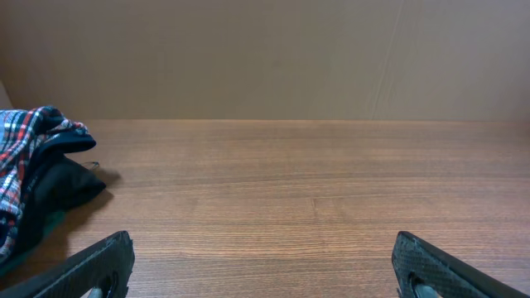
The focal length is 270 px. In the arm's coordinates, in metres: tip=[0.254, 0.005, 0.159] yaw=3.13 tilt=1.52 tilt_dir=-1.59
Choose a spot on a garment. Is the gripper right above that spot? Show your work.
Garment: at (39, 133)
Spot straight below the gripper: below the image
Offset right in the image ≈ -0.275 m
Offset up in the image ≈ 0.228 m
Image right, in the arm's axes = (cos(yaw), sin(yaw)) = (cos(3.13), sin(3.13)) = (-1.000, 0.012)
Image up, in the arm's axes = (-sin(yaw), cos(yaw)) = (-0.012, -1.000)
Move = offset right × image right + offset up × image up = -0.275 × (-1.000, 0.012) + 0.228 × (-0.012, -1.000) = (0.272, -0.231) m
New position = tip + move = (0.254, 0.005) + (0.272, -0.231) = (0.526, -0.226) m
Distance to move = √(0.272² + (-0.231)²) = 0.357 m
Lined up (within 0.02 m)? 0.357 ≥ 0.02, so no
